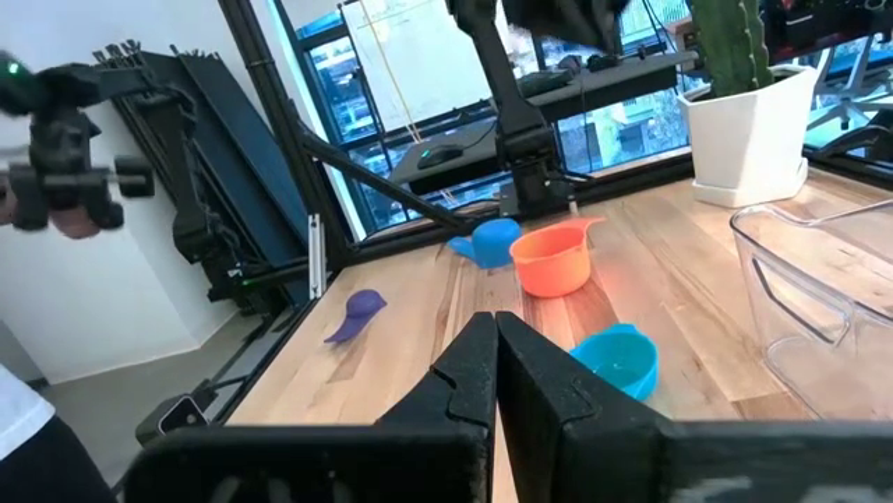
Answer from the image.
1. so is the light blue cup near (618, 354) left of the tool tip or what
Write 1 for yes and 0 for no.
0
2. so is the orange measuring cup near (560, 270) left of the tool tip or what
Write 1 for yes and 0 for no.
0
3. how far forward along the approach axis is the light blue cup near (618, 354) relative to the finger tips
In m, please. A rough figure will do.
~0.20 metres
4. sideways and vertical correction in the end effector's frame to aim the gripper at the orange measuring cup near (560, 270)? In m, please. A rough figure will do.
right by 0.10 metres, down by 0.13 metres
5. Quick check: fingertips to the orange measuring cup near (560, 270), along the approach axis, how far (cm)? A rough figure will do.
~35 centimetres
